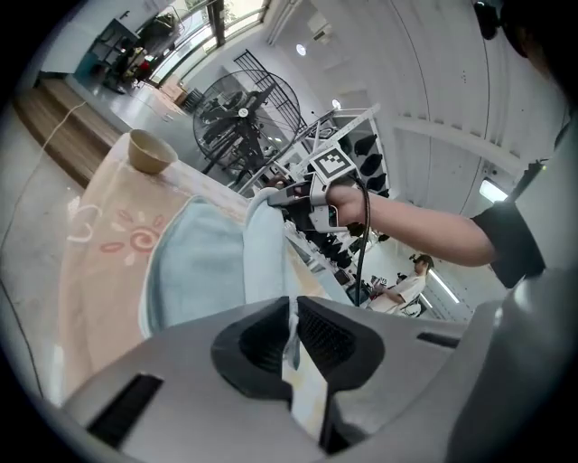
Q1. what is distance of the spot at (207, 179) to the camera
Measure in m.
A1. 0.412

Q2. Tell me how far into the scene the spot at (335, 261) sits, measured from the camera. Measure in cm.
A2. 193.1

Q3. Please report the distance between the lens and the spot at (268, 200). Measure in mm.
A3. 294

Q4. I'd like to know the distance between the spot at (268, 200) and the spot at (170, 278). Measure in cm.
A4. 22.8

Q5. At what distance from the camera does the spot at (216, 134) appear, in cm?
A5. 79.4

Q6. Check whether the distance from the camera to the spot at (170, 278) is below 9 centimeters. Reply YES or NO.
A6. NO

